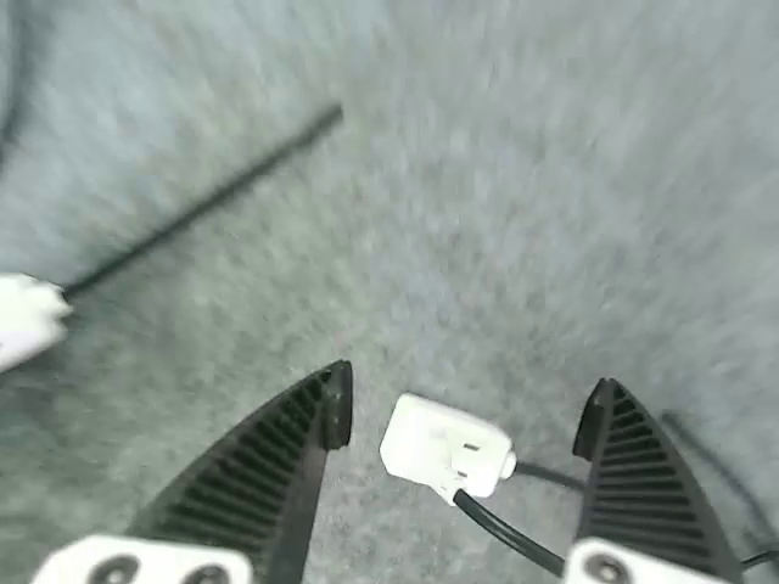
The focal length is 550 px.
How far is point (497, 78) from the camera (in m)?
0.231
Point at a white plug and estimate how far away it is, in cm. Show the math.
Pixel: (440, 447)
Endpoints: (389, 423), (499, 478)
Size in the image = √((499 - 389)² + (478 - 423)²) = 123 px
Actual size ≈ 5.1 cm
Depth = focal length × actual size / size in the image = 550 × 5.1 / 123 = 22.8 cm
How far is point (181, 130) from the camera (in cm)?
21.5
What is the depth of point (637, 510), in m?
0.086
